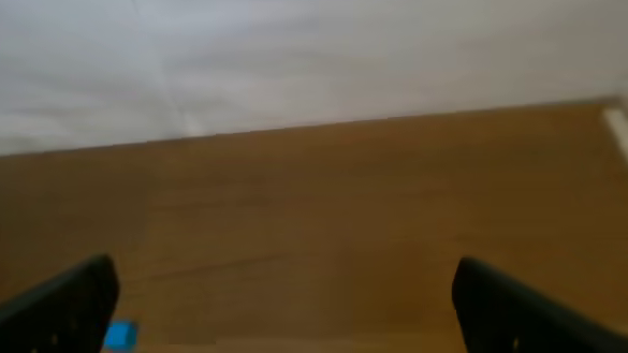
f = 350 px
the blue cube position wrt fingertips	left 0.21 m / down 0.32 m / forward 0.21 m
